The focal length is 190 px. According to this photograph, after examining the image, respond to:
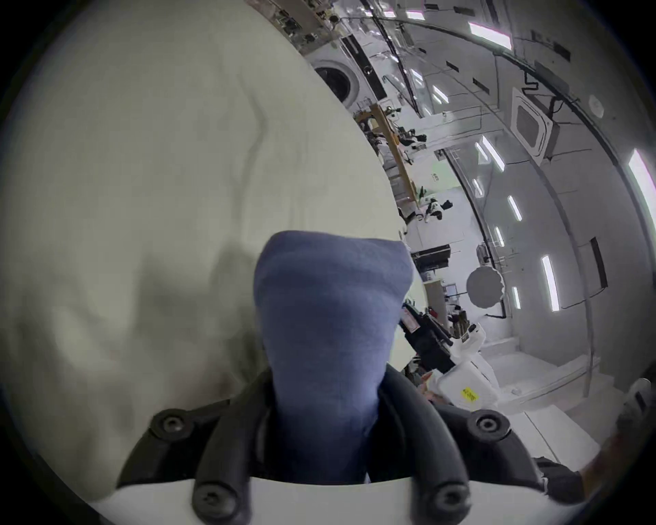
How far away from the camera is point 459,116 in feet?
14.369

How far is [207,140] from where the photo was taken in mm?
134

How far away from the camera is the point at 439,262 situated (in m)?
6.355

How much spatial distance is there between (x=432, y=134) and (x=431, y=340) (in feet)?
24.637

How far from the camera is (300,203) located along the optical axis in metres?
0.256

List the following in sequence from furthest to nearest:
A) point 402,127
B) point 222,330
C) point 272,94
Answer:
point 402,127 > point 272,94 > point 222,330

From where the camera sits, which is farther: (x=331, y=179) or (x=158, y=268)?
(x=331, y=179)

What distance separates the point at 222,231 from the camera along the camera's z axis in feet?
0.476

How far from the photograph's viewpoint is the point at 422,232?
15.599 feet

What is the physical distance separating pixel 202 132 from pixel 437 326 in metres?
0.372

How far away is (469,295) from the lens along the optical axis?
3.305 m

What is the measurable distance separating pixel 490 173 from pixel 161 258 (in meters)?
10.414

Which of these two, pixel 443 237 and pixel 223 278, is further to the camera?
pixel 443 237

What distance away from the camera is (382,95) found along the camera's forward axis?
1059 millimetres

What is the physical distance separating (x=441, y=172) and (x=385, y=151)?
6.029ft

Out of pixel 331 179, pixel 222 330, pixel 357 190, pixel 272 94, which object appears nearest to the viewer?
pixel 222 330

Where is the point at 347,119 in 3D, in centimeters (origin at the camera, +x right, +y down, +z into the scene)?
(8.7, -63.3, 70.9)

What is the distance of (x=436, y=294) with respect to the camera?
11.116ft

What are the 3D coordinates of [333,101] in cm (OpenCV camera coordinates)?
(2.2, -66.1, 61.8)

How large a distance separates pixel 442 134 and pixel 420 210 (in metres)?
3.910

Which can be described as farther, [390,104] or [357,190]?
[390,104]

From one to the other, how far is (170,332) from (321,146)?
40.6 centimetres

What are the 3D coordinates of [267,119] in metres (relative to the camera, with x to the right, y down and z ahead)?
(-0.086, -0.201, 0.217)
